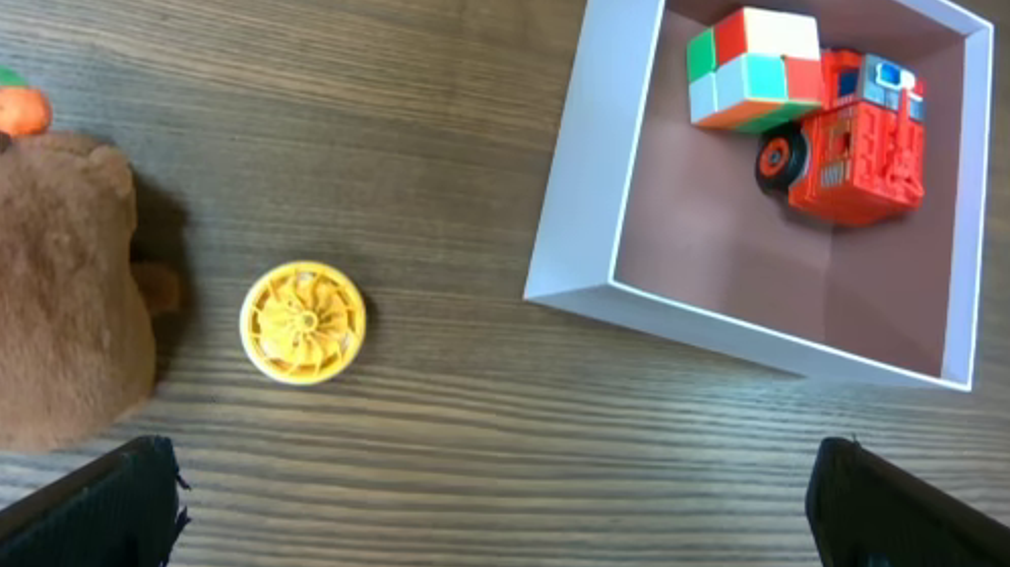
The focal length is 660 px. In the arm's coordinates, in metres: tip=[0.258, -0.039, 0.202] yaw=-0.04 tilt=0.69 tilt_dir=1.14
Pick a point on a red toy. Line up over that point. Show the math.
Red toy: pixel (842, 157)
Spot straight below the gripper: (350, 387)
Error right in the picture ≈ 0.233 m
Error up in the picture ≈ 0.115 m
Picture right, in the arm's axes = (cos(yaw), sin(yaw)) = (cos(-0.04), sin(-0.04)) = (0.999, -0.040)
Picture up, in the arm's axes = (-sin(yaw), cos(yaw)) = (0.040, 0.999)
Move = error right × picture right + error up × picture up = 0.233 × (0.999, -0.040) + 0.115 × (0.040, 0.999) = (0.237, 0.106) m
New position = tip + move = (0.258, -0.039) + (0.237, 0.106) = (0.495, 0.067) m
Length of the move = √(0.237² + 0.106²) = 0.260 m
Lined up before moving (within 0.02 m)? 0.260 ≥ 0.02, so no
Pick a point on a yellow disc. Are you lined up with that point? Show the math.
Yellow disc: pixel (303, 305)
Spot straight below the gripper: (350, 387)
Error right in the picture ≈ -0.023 m
Error up in the picture ≈ 0.034 m
Picture right, in the arm's axes = (cos(yaw), sin(yaw)) = (cos(-0.04), sin(-0.04)) = (0.999, -0.040)
Picture up, in the arm's axes = (-sin(yaw), cos(yaw)) = (0.040, 0.999)
Move = error right × picture right + error up × picture up = -0.023 × (0.999, -0.040) + 0.034 × (0.040, 0.999) = (-0.022, 0.035) m
New position = tip + move = (0.258, -0.039) + (-0.022, 0.035) = (0.236, -0.004) m
Length of the move = √((-0.022)² + 0.035²) = 0.041 m
Lined up (within 0.02 m)? 0.041 ≥ 0.02, so no
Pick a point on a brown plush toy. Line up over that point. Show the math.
Brown plush toy: pixel (11, 299)
Spot straight below the gripper: (350, 387)
Error right in the picture ≈ -0.108 m
Error up in the picture ≈ 0.030 m
Picture right, in the arm's axes = (cos(yaw), sin(yaw)) = (cos(-0.04), sin(-0.04)) = (0.999, -0.040)
Picture up, in the arm's axes = (-sin(yaw), cos(yaw)) = (0.040, 0.999)
Move = error right × picture right + error up × picture up = -0.108 × (0.999, -0.040) + 0.030 × (0.040, 0.999) = (-0.107, 0.034) m
New position = tip + move = (0.258, -0.039) + (-0.107, 0.034) = (0.151, -0.005) m
Length of the move = √((-0.107)² + 0.034²) = 0.112 m
Lined up before moving (within 0.02 m)? 0.112 ≥ 0.02, so no
